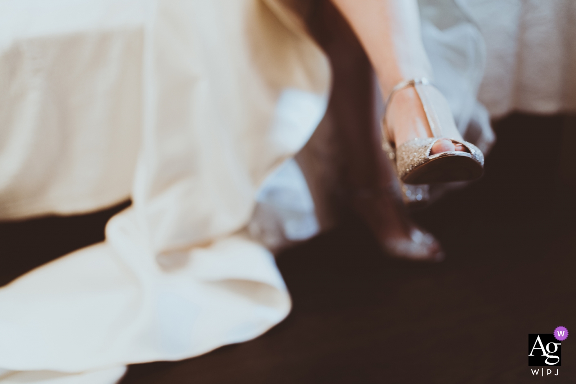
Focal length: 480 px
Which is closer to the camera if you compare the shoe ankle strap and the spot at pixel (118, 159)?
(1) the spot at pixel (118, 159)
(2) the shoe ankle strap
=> (2)
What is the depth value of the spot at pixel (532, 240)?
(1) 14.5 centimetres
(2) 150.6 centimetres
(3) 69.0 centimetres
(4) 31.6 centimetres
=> (3)
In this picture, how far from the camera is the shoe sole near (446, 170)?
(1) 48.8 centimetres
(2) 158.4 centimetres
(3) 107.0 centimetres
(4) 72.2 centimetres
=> (1)
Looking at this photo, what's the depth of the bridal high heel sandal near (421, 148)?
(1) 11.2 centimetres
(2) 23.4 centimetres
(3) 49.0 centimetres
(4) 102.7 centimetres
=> (3)
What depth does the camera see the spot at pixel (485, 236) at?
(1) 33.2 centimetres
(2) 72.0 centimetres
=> (2)
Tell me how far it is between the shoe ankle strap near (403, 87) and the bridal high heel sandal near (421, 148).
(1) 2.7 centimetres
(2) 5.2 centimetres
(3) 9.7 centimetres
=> (3)
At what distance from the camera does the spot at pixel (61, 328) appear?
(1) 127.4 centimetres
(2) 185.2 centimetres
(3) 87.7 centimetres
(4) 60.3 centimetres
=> (4)
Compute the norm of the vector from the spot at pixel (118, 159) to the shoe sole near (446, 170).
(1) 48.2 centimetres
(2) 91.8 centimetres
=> (1)
